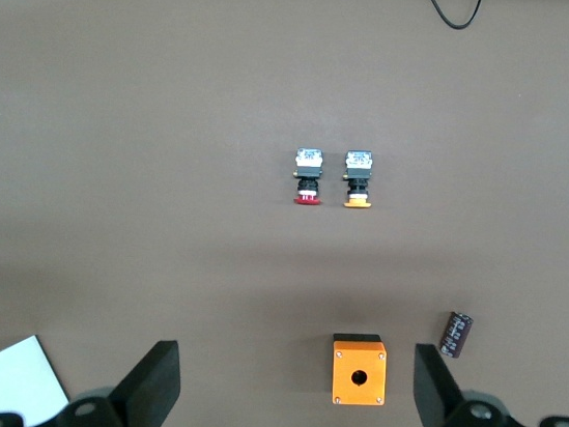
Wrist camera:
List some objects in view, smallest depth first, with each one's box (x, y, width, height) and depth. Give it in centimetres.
yellow push button switch: [332, 334, 55, 72], 55.1 cm
black cylindrical capacitor: [439, 312, 35, 46], 58.8 cm

